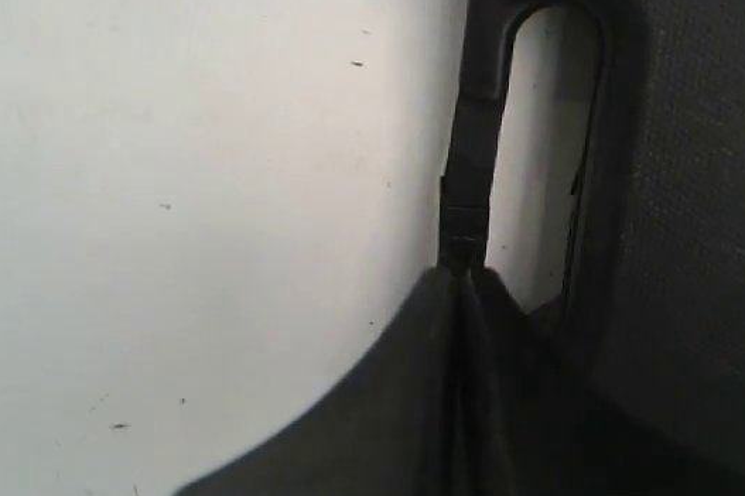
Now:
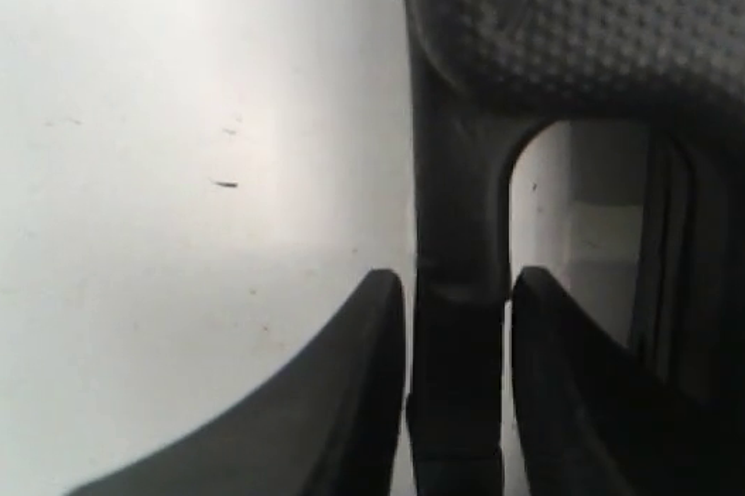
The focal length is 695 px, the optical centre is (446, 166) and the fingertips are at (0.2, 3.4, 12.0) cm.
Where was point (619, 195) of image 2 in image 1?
[580, 93]
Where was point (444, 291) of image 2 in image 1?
[468, 88]
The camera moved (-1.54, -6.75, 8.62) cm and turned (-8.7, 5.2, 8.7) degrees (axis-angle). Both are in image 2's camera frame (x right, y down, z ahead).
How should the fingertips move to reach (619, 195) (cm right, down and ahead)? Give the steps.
In image 1: (580, 93)
Lens distortion: small
Corrected for the turn = (580, 93) rotated by (8.7, -5.2, -8.7) degrees = (498, -30)
Parallax in y = -30 - 195 = -225 px
Pixels from centre = -30 - 166 = -196 px
Depth = (focal length * move down - pixels from centre * move ahead) / parallax = (695 * (-6.75) - (-196) * 8.62) / (-225) = (-4691.25 - (-1689.52)) / (-225) = -3001.73 / (-225) = 13.3 cm
Right of the camera = (x - centre x) * depth / focal length = (619 - 446) * 13.3 / 695 = 3.3 cm
Down from the camera = (y - centre y) * depth / focal length = (195 - 166) * 13.3 / 695 = 0.6 cm
From the fingertips = (right, down, depth) - fingertips = (3.3, 0.6, 13.3) - (0.2, 3.4, 12.0) = (3.1, -2.8, 1.3) cm
Between the fingers? no
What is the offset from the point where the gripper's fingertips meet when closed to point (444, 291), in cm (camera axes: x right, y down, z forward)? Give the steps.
In image 1: (468, 88)
Lens distortion: small
Corrected for the turn = (468, 88) rotated by (8.7, -5.2, -8.7) degrees = (384, -19)
Parallax in y = -19 - 291 = -310 px
Pixels from centre = -19 - 166 = -185 px
Depth = (focal length * move down - pixels from centre * move ahead) / parallax = (695 * (-6.75) - (-185) * 8.62) / (-310) = (-4691.25 - (-1594.7)) / (-310) = -3096.55 / (-310) = 10.0 cm
Right of the camera = (x - centre x) * depth / focal length = (444 - 446) * 10.0 / 695 = 0.0 cm
Down from the camera = (y - centre y) * depth / focal length = (291 - 166) * 10.0 / 695 = 1.8 cm
From the fingertips = (right, down, depth) - fingertips = (0.0, 1.8, 10.0) - (0.2, 3.4, 12.0) = (-0.2, -1.6, -2.0) cm
Between the fingers? no
